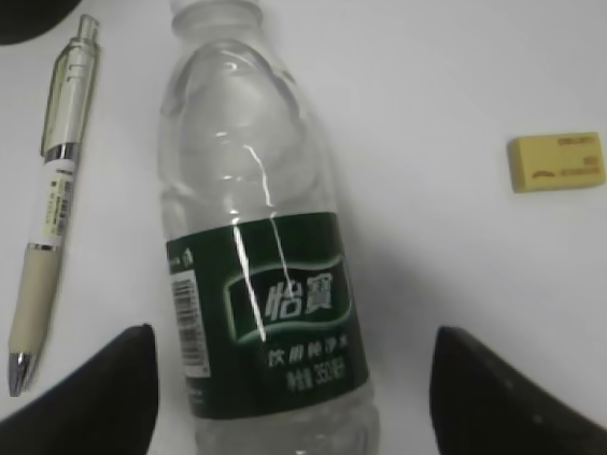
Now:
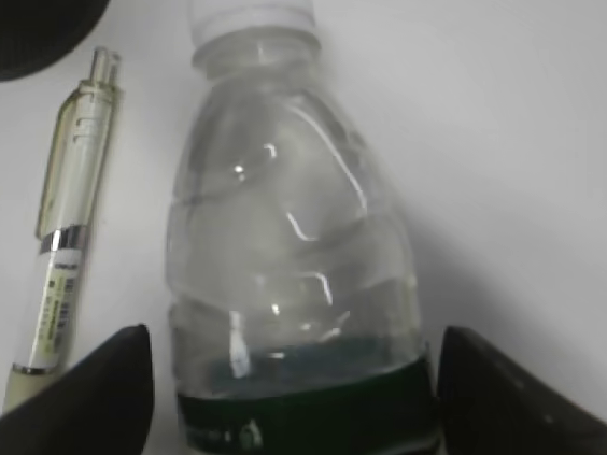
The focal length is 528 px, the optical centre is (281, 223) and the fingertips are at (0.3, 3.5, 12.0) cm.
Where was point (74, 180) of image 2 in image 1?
[68, 109]
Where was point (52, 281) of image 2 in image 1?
[54, 181]
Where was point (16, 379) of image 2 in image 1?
[31, 253]
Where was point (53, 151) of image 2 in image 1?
[51, 89]
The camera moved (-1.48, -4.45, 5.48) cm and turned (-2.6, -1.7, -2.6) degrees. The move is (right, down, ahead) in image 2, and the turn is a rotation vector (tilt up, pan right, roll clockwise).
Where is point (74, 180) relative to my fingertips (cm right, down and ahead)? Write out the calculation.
In image 1: (68, 109)
Lens distortion: small
Without the rotation = (68, 109) rotated by (2.6, 1.7, 2.6) degrees = (90, 76)
Shift in y = 76 - 180 = -104 px
Pixels from centre = 76 - 223 = -147 px
Depth = (focal length · move down - pixels from centre · move ahead) / shift = (528 · (-4.45) - (-147) · 5.48) / (-104) = (-2349.6 - (-805.56)) / (-104) = -1544.04 / (-104) = 14.8 cm
Right of the camera = (x - centre x) · depth / focal length = (74 - 281) · 14.8 / 528 = -5.8 cm
Down from the camera = (y - centre y) · depth / focal length = (180 - 223) · 14.8 / 528 = -1.2 cm
Offset = (right, down, depth) - fingertips = (-5.8, -1.2, 14.8) - (0.3, 3.5, 12.0) = (-6.1, -4.7, 2.8) cm
Is that point where the fingertips would close? no
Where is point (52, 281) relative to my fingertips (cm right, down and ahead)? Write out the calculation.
In image 1: (54, 181)
Lens distortion: small
Without the rotation = (54, 181) rotated by (2.6, 1.7, 2.6) degrees = (74, 148)
Shift in y = 148 - 281 = -133 px
Pixels from centre = 148 - 223 = -75 px
Depth = (focal length · move down - pixels from centre · move ahead) / shift = (528 · (-4.45) - (-75) · 5.48) / (-133) = (-2349.6 - (-411)) / (-133) = -1938.6 / (-133) = 14.6 cm
Right of the camera = (x - centre x) · depth / focal length = (52 - 281) · 14.6 / 528 = -6.3 cm
Down from the camera = (y - centre y) · depth / focal length = (281 - 223) · 14.6 / 528 = 1.6 cm
Offset = (right, down, depth) - fingertips = (-6.3, 1.6, 14.6) - (0.3, 3.5, 12.0) = (-6.6, -1.9, 2.6) cm
Is that point where the fingertips would close? no
